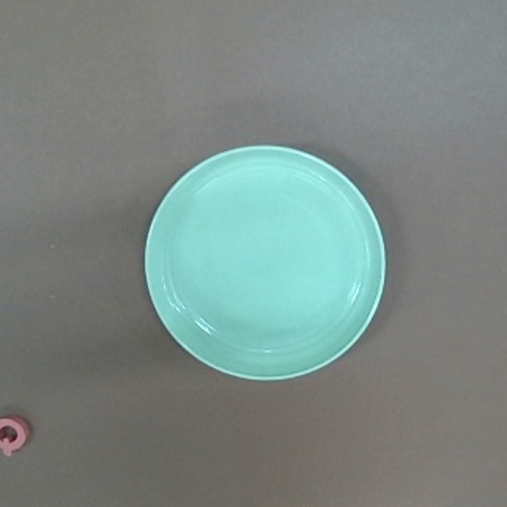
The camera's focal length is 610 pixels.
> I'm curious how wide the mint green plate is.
About 19.7 centimetres
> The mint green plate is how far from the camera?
About 52.2 centimetres
